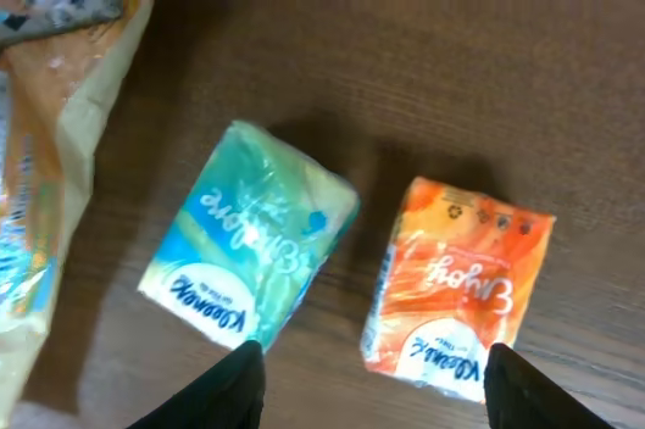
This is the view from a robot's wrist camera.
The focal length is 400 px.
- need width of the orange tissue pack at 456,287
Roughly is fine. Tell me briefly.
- roughly 5 centimeters
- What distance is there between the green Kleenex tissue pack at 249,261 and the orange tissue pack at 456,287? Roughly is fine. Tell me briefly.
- Around 7 centimeters, point to point.
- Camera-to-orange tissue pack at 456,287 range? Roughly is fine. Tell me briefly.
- About 14 centimeters.
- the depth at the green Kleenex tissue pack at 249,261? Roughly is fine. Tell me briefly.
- I'd estimate 14 centimeters.
